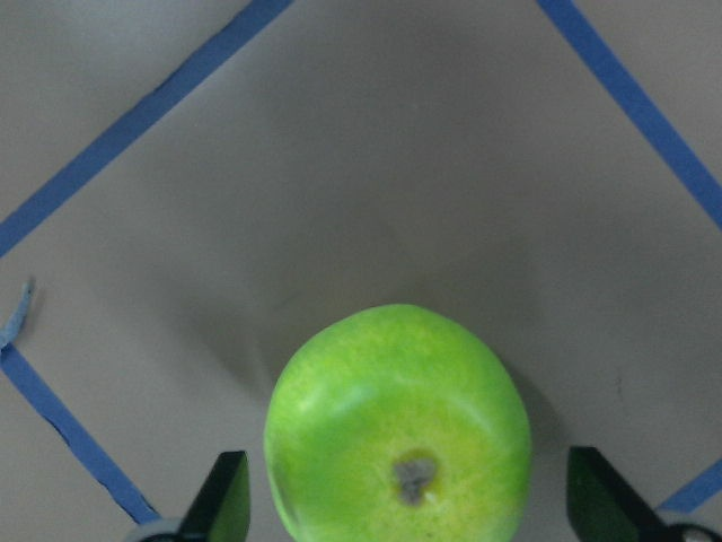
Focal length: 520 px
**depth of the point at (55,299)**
0.193 m

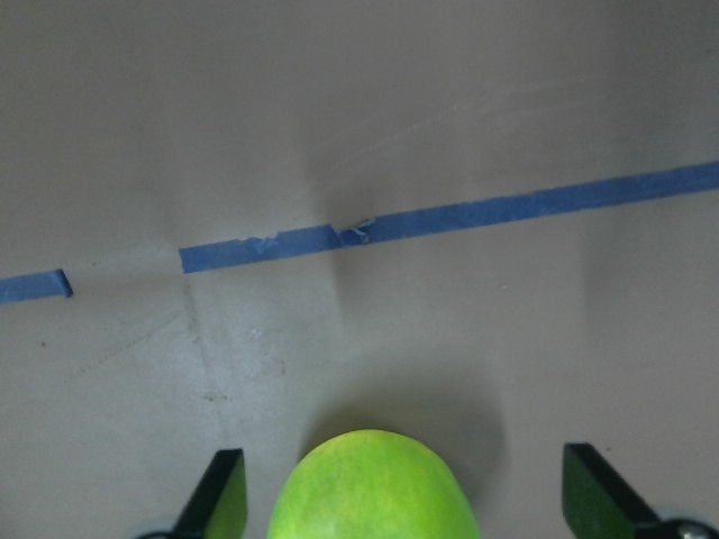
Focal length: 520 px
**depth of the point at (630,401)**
0.212 m

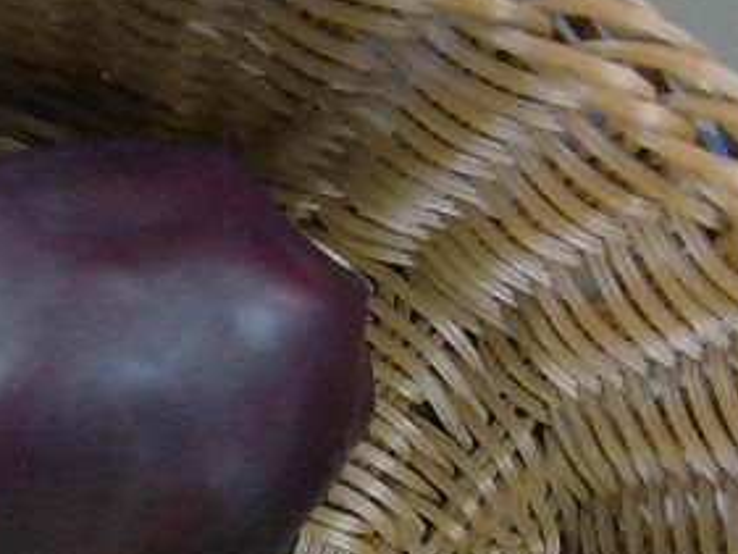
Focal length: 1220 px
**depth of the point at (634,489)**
0.225 m

